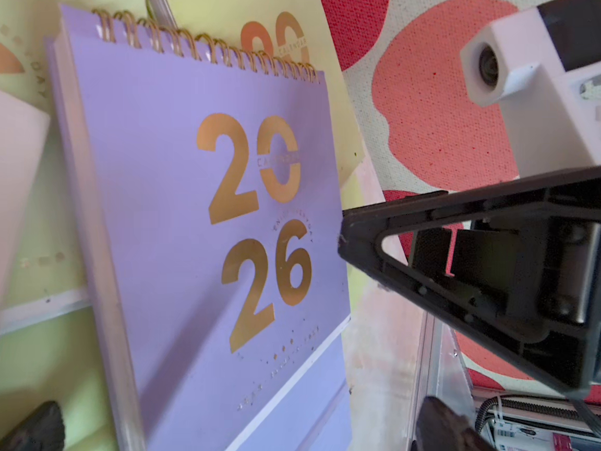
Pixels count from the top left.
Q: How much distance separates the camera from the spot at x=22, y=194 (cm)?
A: Roughly 7.6cm.
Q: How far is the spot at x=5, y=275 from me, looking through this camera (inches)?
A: The camera is 2.8in from the spot at x=5, y=275.
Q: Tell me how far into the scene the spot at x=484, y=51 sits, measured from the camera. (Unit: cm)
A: Depth: 17.3cm.
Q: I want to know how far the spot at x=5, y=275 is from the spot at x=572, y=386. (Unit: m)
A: Around 0.152m.
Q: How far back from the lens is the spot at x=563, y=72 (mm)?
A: The depth is 155mm.
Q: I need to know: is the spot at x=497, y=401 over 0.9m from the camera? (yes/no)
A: no
